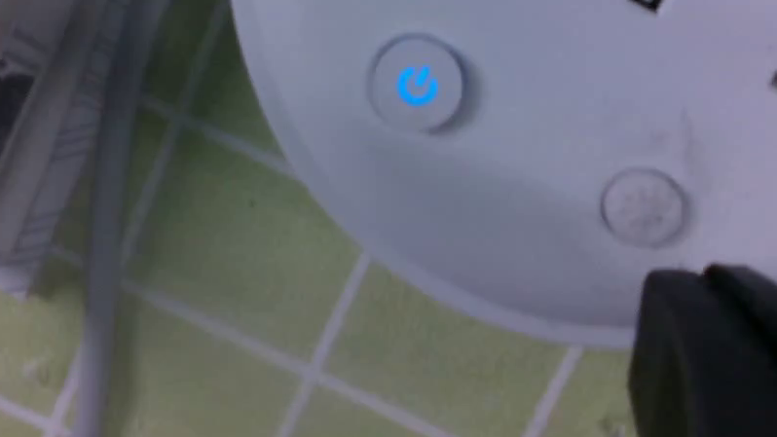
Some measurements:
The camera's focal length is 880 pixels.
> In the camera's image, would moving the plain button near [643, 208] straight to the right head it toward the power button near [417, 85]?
no
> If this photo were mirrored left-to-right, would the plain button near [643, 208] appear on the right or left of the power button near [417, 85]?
left
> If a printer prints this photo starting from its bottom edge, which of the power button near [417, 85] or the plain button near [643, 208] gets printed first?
the plain button
